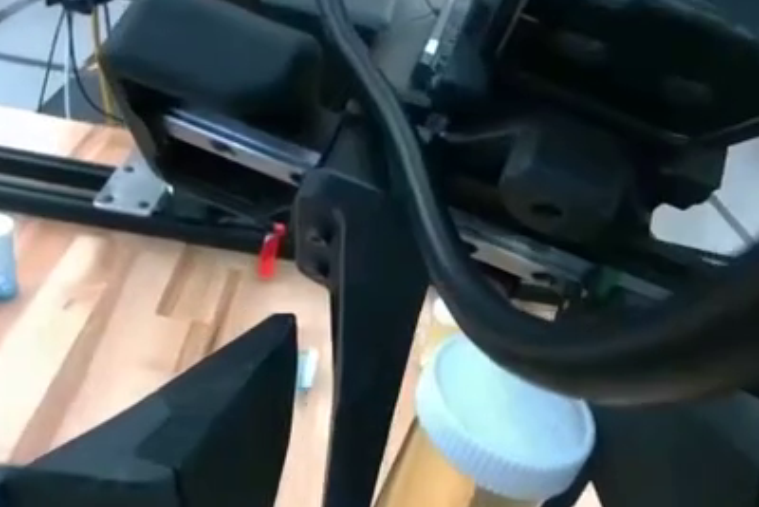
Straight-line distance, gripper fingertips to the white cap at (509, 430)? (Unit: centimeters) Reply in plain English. Distance from the fingertips to the white cap at (509, 430): 2.6 centimeters.
